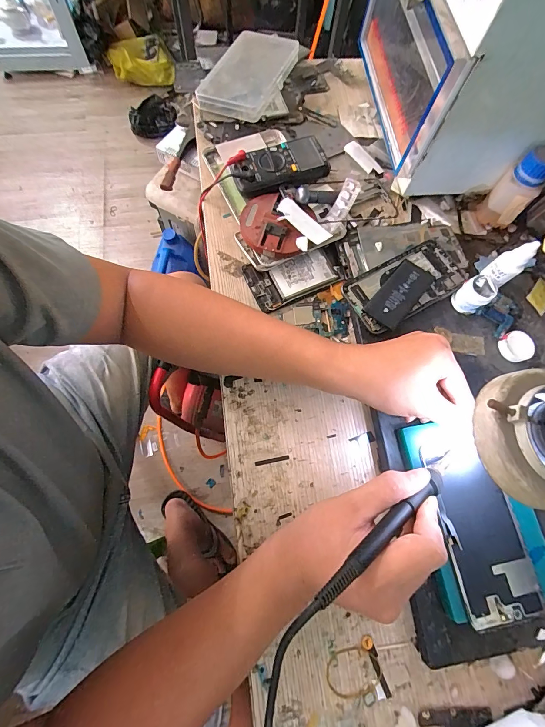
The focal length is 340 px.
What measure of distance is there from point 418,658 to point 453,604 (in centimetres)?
6.6

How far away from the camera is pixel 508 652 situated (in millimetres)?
310

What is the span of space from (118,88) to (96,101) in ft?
0.40

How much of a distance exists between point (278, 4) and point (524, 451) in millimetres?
2168

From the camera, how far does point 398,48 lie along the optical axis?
1.535ft

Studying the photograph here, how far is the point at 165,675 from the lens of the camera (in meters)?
0.28

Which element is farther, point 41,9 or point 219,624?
point 41,9

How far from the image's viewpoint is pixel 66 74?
1471 mm

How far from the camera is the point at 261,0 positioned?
1484 mm

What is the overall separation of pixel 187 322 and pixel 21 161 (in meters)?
1.62

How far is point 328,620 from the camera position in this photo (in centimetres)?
32.7

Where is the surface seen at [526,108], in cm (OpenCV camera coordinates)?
(27.5, -27.7, 34.0)

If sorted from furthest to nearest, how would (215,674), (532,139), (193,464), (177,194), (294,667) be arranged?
(193,464)
(177,194)
(532,139)
(294,667)
(215,674)

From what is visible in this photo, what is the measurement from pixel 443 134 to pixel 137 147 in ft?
4.74

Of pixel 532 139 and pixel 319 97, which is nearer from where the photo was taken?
pixel 532 139

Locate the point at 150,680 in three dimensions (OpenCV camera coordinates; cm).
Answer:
(-9.3, 24.2, 27.8)

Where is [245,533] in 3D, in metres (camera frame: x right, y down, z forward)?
(-0.026, 0.165, 0.344)

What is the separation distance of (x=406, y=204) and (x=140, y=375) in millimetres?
514

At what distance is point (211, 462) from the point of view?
106.9 centimetres

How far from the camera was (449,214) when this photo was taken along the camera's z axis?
468 mm

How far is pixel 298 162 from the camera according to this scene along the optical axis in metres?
0.42

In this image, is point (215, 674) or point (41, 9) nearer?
point (215, 674)

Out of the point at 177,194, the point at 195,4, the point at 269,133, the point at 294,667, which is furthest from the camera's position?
the point at 195,4
